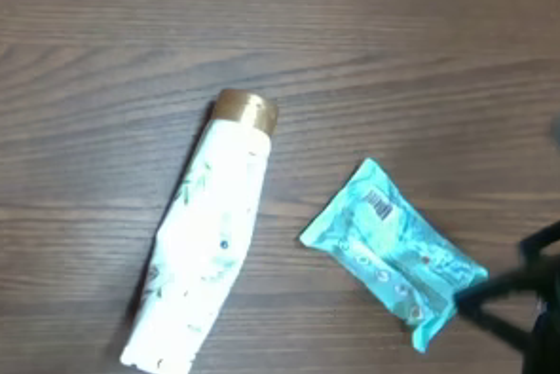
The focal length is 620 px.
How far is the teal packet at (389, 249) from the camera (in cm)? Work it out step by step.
Physical size ≈ 12.6 cm
Opposite edges: (334, 198), (455, 311)
Size in the image = √((455 − 334)² + (311 − 198)²) = 166 px
Depth = focal length × physical size ÷ size in the image = 620 × 12.6 ÷ 166 = 47.1 cm
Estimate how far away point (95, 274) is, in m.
0.454
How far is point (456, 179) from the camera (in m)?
0.513
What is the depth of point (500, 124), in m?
0.529
